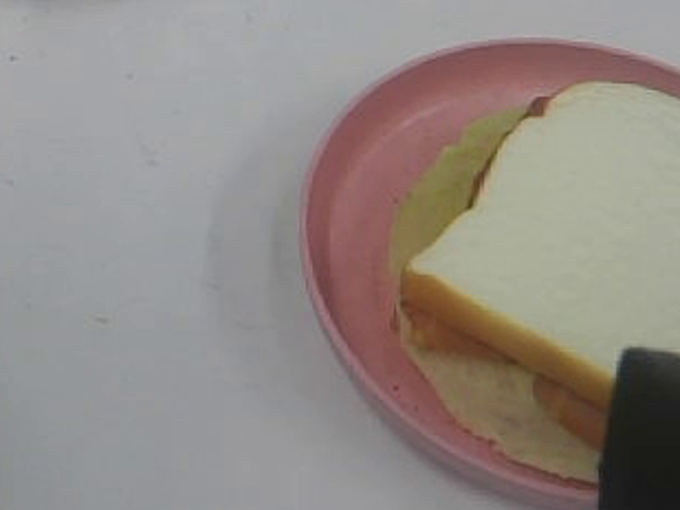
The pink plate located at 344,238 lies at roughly 17 inches from the camera.
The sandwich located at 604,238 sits 15 inches from the camera.
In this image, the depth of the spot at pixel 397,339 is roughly 16 inches.
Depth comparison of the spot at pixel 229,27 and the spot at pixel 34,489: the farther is the spot at pixel 229,27.
